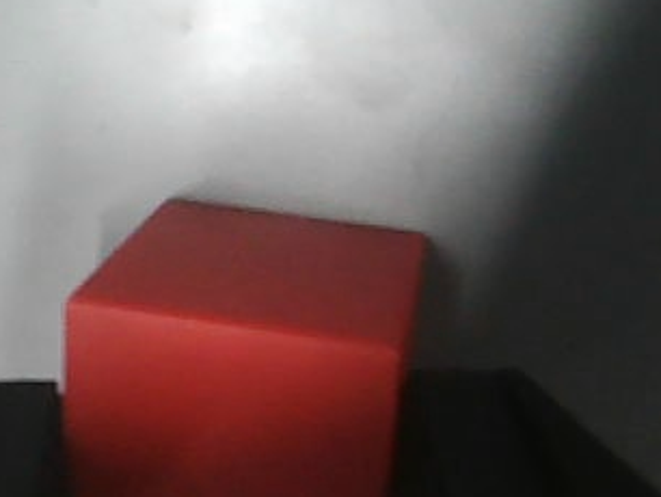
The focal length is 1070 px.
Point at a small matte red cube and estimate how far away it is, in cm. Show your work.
Position in the image: (238, 340)
Edges: (66, 395), (391, 440)
Size in the image = sqrt((391 - 66)**2 + (440 - 395)**2) = 328 px
Actual size ~ 3.3 cm
Depth = focal length * actual size / size in the image = 1070 * 3.3 / 328 = 10.8 cm
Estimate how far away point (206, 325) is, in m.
0.105
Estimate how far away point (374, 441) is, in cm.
10.5
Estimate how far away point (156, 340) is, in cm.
10.7
